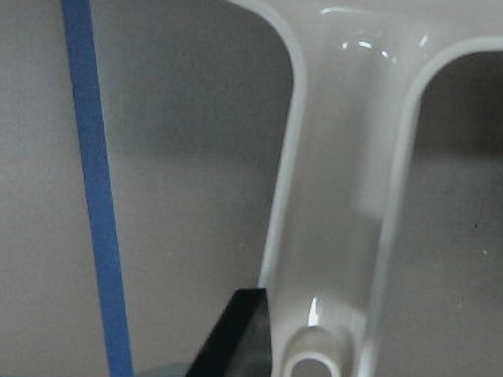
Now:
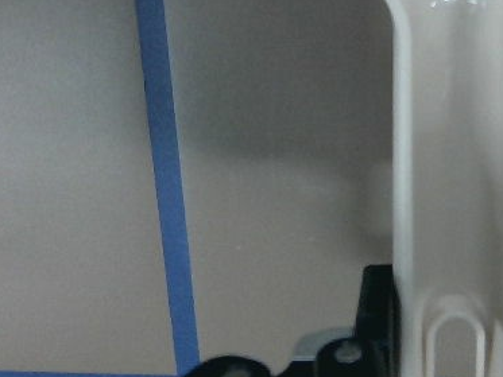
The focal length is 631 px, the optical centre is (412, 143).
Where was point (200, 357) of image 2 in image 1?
[131, 364]
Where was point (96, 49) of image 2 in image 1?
[24, 54]
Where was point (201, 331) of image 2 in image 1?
[133, 337]
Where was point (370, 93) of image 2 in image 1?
hidden
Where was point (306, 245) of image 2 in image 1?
[236, 253]
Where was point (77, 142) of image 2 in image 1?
[7, 146]
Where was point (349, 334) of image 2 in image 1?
on the gripper
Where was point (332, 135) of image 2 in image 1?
[259, 142]
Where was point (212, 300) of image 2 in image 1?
[144, 307]
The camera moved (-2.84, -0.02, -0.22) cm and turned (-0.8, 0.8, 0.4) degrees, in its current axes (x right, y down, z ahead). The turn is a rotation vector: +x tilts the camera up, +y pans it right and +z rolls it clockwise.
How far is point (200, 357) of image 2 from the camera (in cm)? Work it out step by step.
Match in image 1: (131, 364)
Lens distortion: small
With the camera's turn undone = (131, 364) rotated by (0.8, -0.8, -0.4) degrees = (123, 358)
Parallax in x = 123 - 200 = -77 px
Pixels from centre = 123 - 412 = -289 px
Depth = (focal length × move right - pixels from centre × move ahead) / parallax = (631 × (-2.84) - (-289) × (-0.22)) / (-77) = (-1792.04 - 63.58) / (-77) = -1855.62 / (-77) = 24.1 cm
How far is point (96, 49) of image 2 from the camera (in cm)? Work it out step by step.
Match in image 1: (24, 54)
Lens distortion: small
With the camera's turn undone = (24, 54) rotated by (0.8, -0.8, -0.4) degrees = (10, 47)
Parallax in x = 10 - 96 = -86 px
Pixels from centre = 10 - 412 = -402 px
Depth = (focal length × move right - pixels from centre × move ahead) / parallax = (631 × (-2.84) - (-402) × (-0.22)) / (-86) = (-1792.04 - 88.44) / (-86) = -1880.48 / (-86) = 21.9 cm
